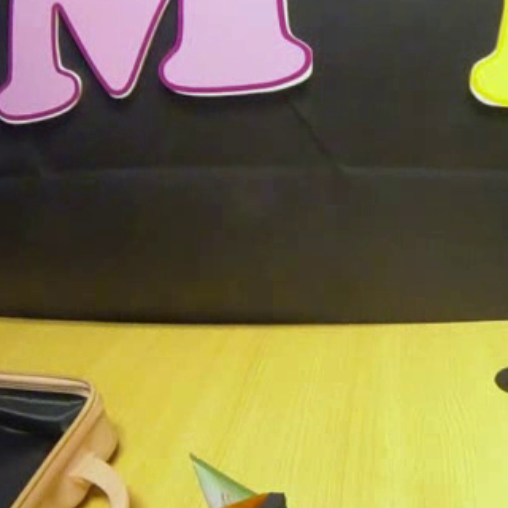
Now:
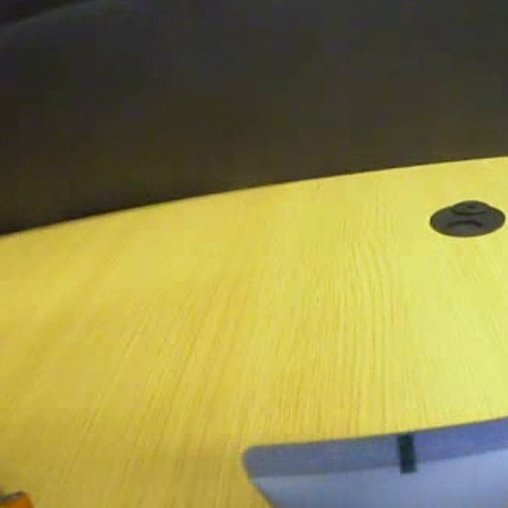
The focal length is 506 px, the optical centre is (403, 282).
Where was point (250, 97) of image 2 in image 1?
[369, 263]
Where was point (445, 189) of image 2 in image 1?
[504, 350]
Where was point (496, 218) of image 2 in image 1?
out of view
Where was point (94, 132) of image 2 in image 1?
[236, 267]
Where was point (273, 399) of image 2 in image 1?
[408, 502]
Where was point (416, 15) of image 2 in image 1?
[503, 215]
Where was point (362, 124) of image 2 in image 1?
[449, 290]
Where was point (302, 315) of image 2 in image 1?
[416, 446]
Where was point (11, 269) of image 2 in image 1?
[148, 362]
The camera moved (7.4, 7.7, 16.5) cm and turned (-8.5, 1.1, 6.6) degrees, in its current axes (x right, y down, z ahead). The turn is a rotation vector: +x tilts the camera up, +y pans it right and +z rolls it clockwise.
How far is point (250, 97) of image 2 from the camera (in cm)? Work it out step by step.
Same point in image 1: (369, 263)
Lens distortion: too large to triangulate
Estimated depth ~ 39.3 cm
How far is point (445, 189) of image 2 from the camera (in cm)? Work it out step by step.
Same point in image 1: (504, 350)
Lens distortion: too large to triangulate
Estimated depth ~ 41.3 cm
